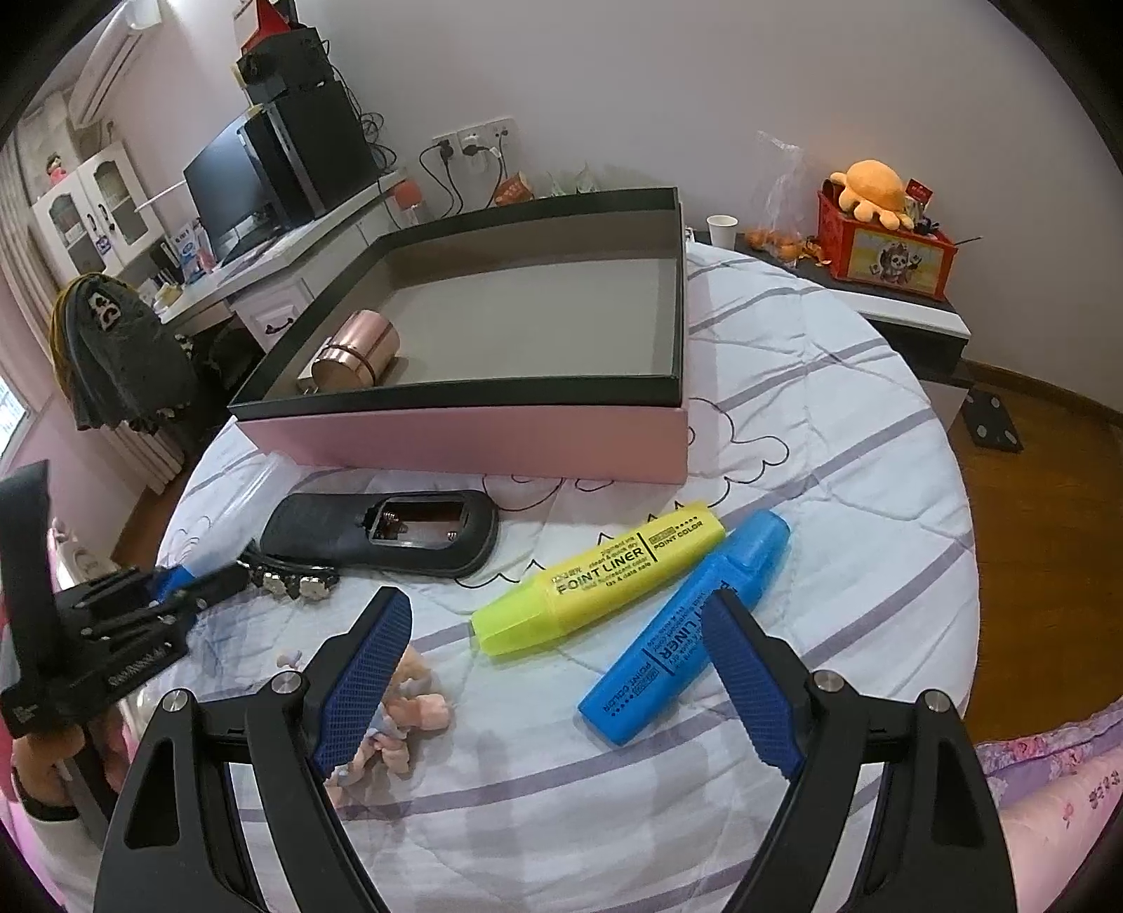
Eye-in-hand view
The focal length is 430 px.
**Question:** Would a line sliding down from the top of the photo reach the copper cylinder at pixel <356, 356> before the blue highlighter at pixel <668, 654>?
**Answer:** yes

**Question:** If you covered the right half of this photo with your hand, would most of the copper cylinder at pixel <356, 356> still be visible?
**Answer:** yes

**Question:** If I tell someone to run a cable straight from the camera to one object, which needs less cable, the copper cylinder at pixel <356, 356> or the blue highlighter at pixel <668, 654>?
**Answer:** the blue highlighter

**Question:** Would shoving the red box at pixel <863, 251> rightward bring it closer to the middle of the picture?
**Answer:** no

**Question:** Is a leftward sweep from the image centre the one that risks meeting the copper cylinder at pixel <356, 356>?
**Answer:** yes

